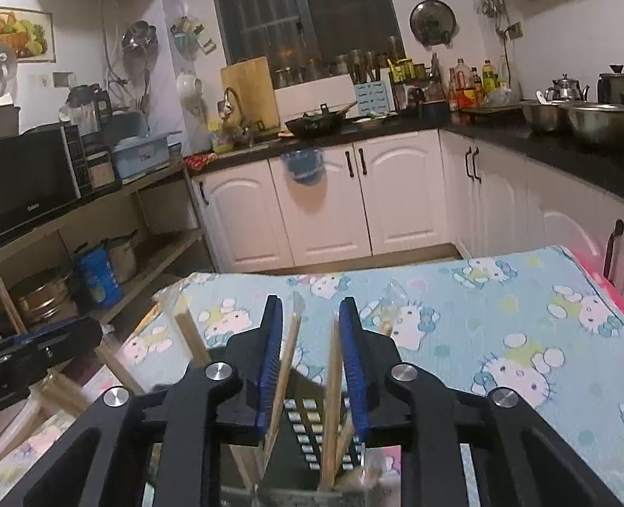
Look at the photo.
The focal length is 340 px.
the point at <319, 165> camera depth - 1.46 metres.
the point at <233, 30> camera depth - 1.88 metres.
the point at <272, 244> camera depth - 1.72 metres.
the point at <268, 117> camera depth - 1.93 metres.
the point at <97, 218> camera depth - 1.37 metres.
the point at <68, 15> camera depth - 1.02 metres.
